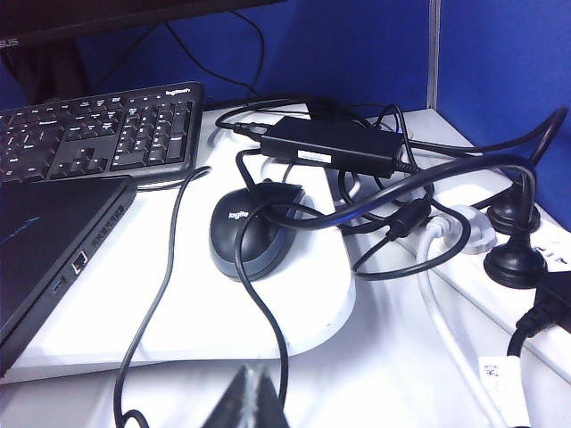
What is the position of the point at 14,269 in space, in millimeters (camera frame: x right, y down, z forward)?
(-183, 38, 270)

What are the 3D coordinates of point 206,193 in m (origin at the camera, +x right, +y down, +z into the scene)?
(-0.076, -0.017, 0.367)

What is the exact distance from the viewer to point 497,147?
0.42m

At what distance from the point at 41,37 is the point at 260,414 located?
50.1 cm

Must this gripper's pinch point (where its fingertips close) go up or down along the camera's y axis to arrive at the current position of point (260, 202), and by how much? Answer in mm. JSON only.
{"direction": "up", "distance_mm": 44}

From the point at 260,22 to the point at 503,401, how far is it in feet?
1.76

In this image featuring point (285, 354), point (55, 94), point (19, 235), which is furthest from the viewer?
point (55, 94)

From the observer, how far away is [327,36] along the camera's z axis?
1.912ft

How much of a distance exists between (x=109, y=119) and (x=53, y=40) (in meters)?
0.10

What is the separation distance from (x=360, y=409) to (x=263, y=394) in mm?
166

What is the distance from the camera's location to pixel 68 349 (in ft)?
0.76

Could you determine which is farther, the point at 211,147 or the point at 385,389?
the point at 211,147

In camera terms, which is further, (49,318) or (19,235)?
(19,235)

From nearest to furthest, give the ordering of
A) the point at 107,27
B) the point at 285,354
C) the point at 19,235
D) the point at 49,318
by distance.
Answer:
the point at 285,354 < the point at 49,318 < the point at 19,235 < the point at 107,27

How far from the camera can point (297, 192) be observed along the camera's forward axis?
290mm

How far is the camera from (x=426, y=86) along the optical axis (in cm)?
62.5

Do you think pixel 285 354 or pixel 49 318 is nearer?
pixel 285 354

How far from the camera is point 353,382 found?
0.790 feet

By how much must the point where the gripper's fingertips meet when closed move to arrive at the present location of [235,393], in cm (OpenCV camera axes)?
(-0.2, 0.0, -1.2)

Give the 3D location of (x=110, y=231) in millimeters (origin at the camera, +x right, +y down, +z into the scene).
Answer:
(-147, 15, 331)

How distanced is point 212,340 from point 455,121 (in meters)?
0.47

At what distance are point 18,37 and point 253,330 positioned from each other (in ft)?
1.41

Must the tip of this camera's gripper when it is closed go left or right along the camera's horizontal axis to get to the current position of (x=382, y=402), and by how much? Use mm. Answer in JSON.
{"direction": "right", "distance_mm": 60}

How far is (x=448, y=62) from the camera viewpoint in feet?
1.83

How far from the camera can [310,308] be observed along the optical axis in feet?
0.76

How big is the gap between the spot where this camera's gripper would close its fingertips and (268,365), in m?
0.17

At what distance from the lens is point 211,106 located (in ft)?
2.02
